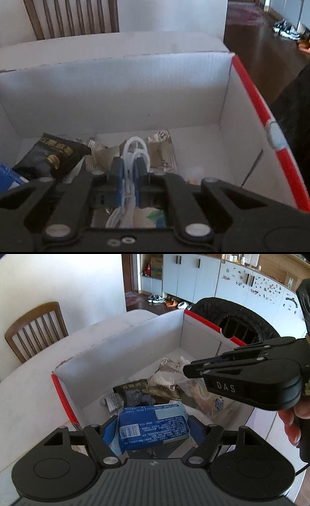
Distance between the wooden chair @ <73, 4> and the black packet @ <53, 153> please
Report lengths in inches. Roughly is fine. Say it as you would aloud.
Forty-one inches.
Work out how far the black packet @ <53, 153> is from the camera's viewpoint. Report lengths in inches. Roughly is fine. Say it as you would aloud.
Seven inches.
What distance is point <38, 94> from the camera at? Report lengths in inches. Roughly is fine. Say it as you would aloud.
Nine inches.
camera to point <25, 92> distance pls
Report lengths in inches. Roughly is fine. Say it as you would aloud.
Nine inches.
From where this photo was taken, how far away is the wooden chair @ <73, 4>? Report lengths in inches. Roughly is fine. Say it as you would aloud.
Thirty-nine inches.
